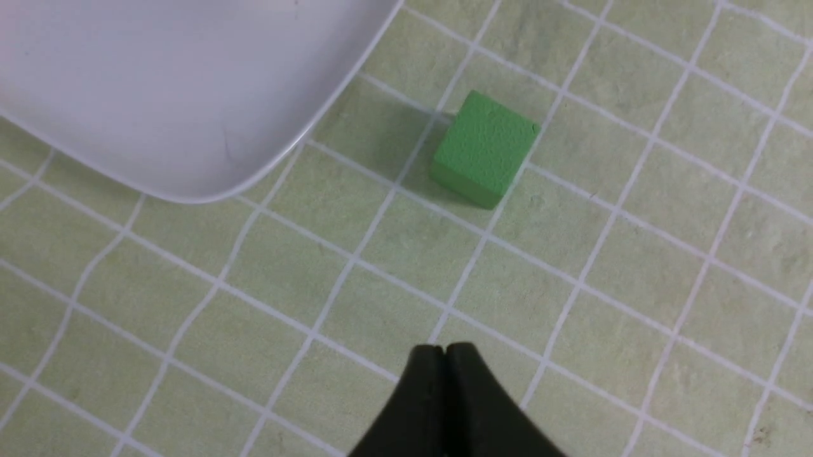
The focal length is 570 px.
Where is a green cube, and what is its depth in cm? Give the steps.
Position in the image: (483, 148)
Edge pixels: (458, 194), (507, 108)
Size in the image = √((507 − 458)² + (194 − 108)²) = 99 px
Physical size ≈ 4.4 cm
Depth = focal length × physical size ÷ size in the image = 570 × 4.4 ÷ 99 = 25.3 cm
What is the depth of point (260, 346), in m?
0.259
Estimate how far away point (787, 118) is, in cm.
28.5
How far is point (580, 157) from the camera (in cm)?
27.9
